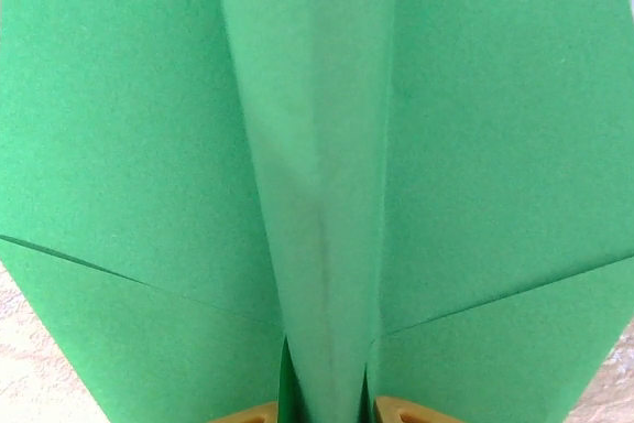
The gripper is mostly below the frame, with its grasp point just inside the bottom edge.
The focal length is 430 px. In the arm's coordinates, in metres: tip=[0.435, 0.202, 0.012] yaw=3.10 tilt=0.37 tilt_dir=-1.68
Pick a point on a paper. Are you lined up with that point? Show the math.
Paper: at (416, 192)
Spot straight below the gripper: (332, 418)
Offset right in the image ~ 0.015 m
Offset up in the image ~ 0.049 m
Image right, in the arm's axes = (cos(yaw), sin(yaw)) = (cos(3.10), sin(3.10)) = (-0.999, 0.042)
Image up, in the arm's axes = (-sin(yaw), cos(yaw)) = (-0.042, -0.999)
Move = offset right * image right + offset up * image up = 0.015 * (-0.999, 0.042) + 0.049 * (-0.042, -0.999) = (-0.017, -0.048) m
Target = tip + move = (0.435, 0.202) + (-0.017, -0.048) = (0.418, 0.154) m
Length of the move = sqrt((-0.017)**2 + (-0.048)**2) = 0.051 m
Lined up (within 0.02 m)? 0.051 >= 0.02, so no
